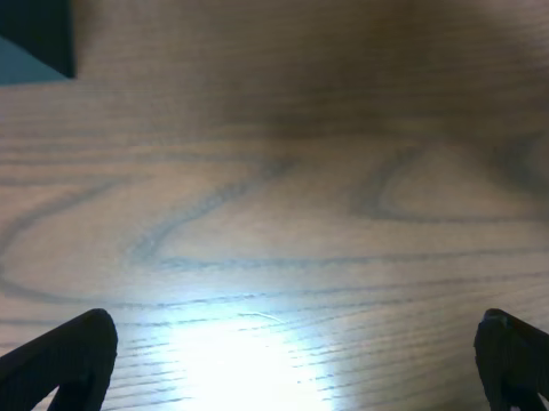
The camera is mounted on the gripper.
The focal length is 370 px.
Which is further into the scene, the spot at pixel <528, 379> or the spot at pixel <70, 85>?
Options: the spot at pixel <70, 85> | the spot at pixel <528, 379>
the spot at pixel <70, 85>

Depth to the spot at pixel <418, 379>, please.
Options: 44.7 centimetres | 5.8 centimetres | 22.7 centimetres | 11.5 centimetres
22.7 centimetres

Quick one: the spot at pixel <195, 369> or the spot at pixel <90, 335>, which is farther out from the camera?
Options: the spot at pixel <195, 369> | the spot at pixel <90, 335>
the spot at pixel <195, 369>

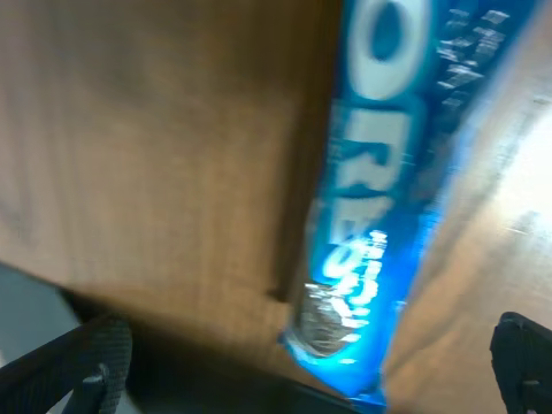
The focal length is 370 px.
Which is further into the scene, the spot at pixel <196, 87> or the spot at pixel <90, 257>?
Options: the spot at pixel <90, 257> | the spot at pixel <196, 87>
the spot at pixel <90, 257>

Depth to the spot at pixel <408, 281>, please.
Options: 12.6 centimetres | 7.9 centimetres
12.6 centimetres

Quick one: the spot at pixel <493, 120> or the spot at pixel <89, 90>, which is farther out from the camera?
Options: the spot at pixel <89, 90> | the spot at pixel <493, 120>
the spot at pixel <89, 90>

